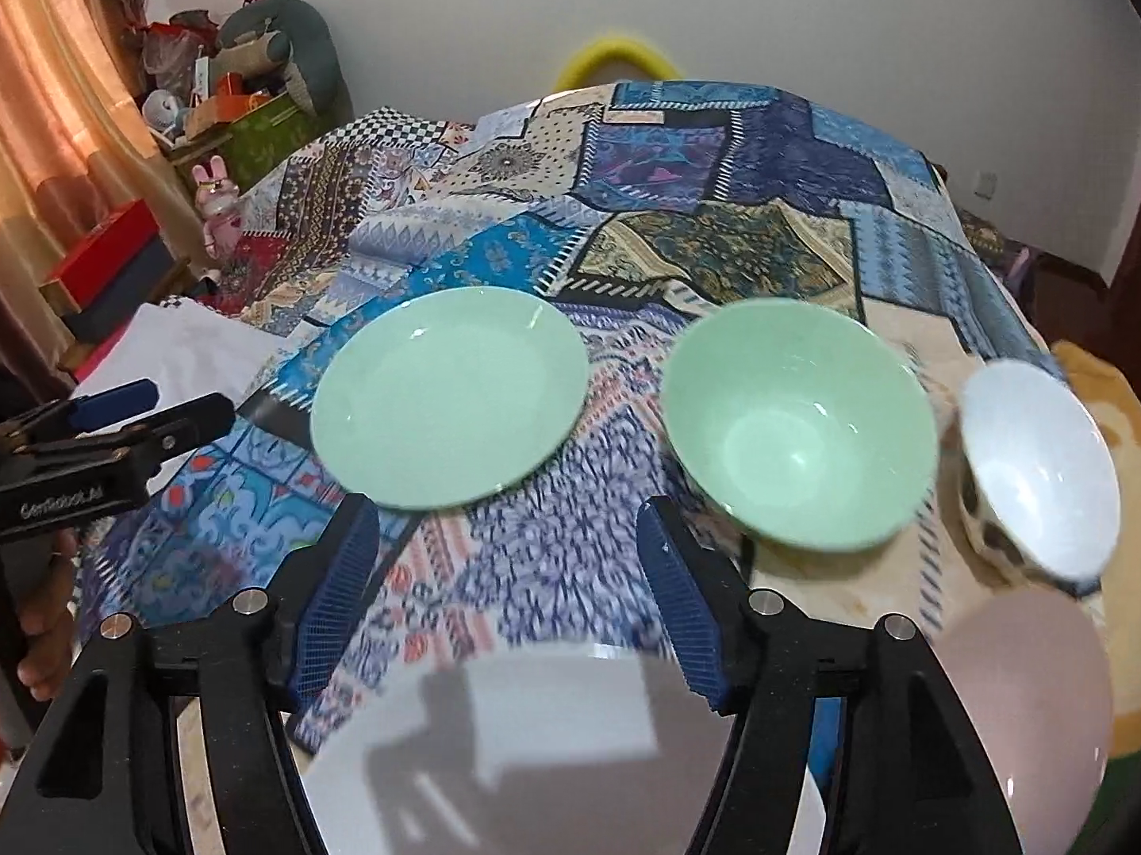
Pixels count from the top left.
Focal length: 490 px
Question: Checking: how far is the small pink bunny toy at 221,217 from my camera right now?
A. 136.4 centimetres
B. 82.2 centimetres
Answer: B

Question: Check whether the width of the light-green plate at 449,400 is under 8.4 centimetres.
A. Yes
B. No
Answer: B

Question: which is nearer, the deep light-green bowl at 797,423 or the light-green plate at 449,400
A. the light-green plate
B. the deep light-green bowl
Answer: B

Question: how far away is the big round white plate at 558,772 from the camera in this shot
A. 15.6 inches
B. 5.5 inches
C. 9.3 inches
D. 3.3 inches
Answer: B

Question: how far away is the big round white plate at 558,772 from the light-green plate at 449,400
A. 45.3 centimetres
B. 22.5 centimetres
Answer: B

